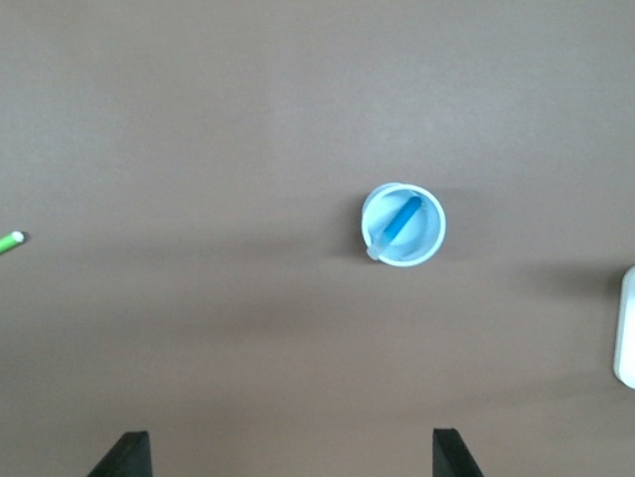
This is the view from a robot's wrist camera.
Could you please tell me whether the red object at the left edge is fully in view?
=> It's green, and only partly in view.
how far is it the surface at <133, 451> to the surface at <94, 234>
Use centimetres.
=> 57.0 cm.
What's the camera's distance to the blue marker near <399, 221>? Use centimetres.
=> 55.8 cm.
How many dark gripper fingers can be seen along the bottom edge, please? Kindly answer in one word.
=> Two
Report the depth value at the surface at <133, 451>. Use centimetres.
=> 13.3 cm.
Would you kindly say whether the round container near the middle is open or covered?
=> Open.
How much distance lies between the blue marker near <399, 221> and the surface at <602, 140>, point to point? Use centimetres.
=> 27.9 cm.
